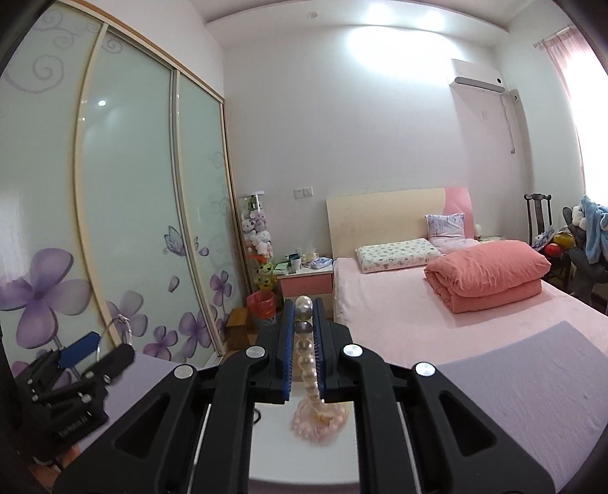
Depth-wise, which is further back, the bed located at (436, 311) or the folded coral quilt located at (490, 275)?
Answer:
bed
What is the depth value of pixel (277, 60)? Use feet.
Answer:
6.3
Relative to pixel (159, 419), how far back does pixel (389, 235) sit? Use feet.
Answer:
6.7
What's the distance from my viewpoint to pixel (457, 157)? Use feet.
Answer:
6.3
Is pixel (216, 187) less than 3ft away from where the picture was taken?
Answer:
No
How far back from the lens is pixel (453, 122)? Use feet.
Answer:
6.0
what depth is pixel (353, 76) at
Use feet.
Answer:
6.2
